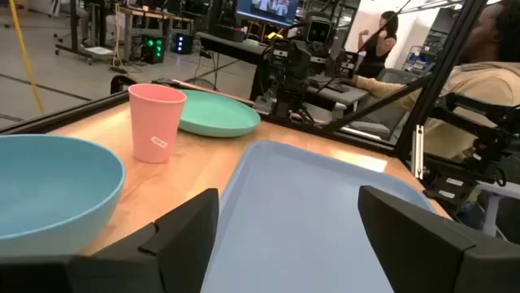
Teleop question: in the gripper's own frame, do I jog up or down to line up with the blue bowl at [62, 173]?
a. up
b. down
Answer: b
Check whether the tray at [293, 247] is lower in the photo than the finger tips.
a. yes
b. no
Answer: a
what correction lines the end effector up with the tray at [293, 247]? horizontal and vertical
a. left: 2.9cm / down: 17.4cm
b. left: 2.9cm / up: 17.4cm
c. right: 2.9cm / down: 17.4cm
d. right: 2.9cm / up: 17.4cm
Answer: c
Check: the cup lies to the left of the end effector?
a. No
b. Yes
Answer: b
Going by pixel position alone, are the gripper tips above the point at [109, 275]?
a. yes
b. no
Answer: a
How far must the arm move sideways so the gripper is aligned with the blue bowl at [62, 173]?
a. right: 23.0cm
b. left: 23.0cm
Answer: b
